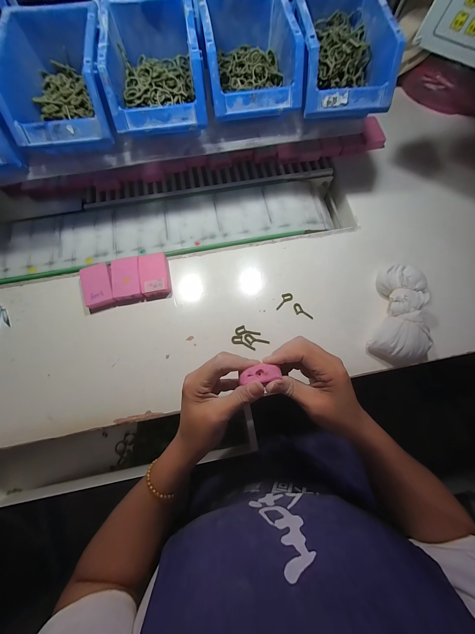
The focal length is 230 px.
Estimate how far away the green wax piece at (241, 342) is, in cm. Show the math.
Edge pixels: (231, 340), (255, 347)
True span ≈ 4.0 cm
Span in pixels = sqrt((255 - 231)^2 + (347 - 340)^2) = 25 px
Distance = focal length * true span / span in pixels = 230 * 4.0 / 25 = 36.8 cm
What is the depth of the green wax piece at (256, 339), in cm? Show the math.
Edge pixels: (245, 334), (269, 344)
True span ≈ 4.1 cm
Span in pixels = sqrt((269 - 245)^2 + (344 - 334)^2) = 26 px
Distance = focal length * true span / span in pixels = 230 * 4.1 / 26 = 36.3 cm
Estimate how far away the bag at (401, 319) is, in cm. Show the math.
Edge pixels: (410, 265), (396, 366)
True span ≈ 15.8 cm
Span in pixels = sqrt((410 - 396)^2 + (366 - 265)^2) = 102 px
Distance = focal length * true span / span in pixels = 230 * 15.8 / 102 = 35.6 cm
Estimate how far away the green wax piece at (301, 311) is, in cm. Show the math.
Edge pixels: (294, 303), (312, 319)
True span ≈ 4.0 cm
Span in pixels = sqrt((312 - 294)^2 + (319 - 303)^2) = 24 px
Distance = focal length * true span / span in pixels = 230 * 4.0 / 24 = 38.3 cm
